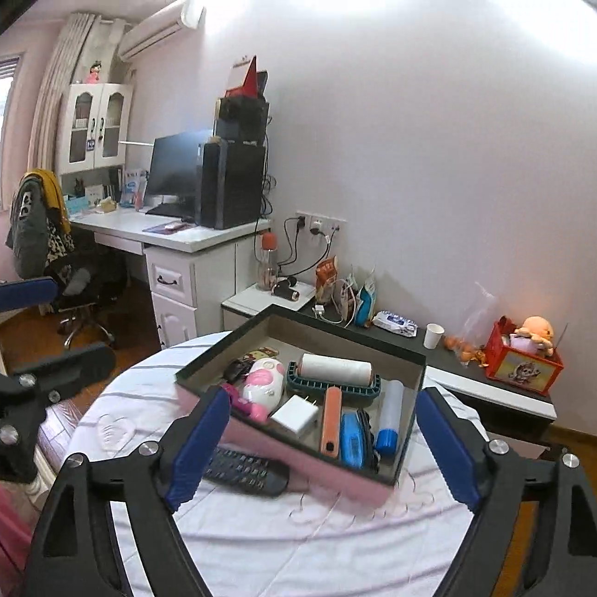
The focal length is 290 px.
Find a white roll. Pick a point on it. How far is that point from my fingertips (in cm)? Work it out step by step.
Where the fingertips would meet: at (323, 394), depth ≈ 12.9 cm
White roll: at (332, 370), depth ≈ 38.7 cm
Forward = object depth - fingertip depth = 38.7 - 12.9 = 25.8 cm
Right of the fingertips ≈ 1.4 cm
Down from the fingertips ≈ 3.8 cm
Total distance = √(forward² + right² + down²) = √(25.8² + 1.4² + 3.8²) = 26.1 cm
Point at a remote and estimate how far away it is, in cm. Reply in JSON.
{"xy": [250, 473], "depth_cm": 25.9}
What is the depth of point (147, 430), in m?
0.283
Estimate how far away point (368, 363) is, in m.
0.402
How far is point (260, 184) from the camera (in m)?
1.177
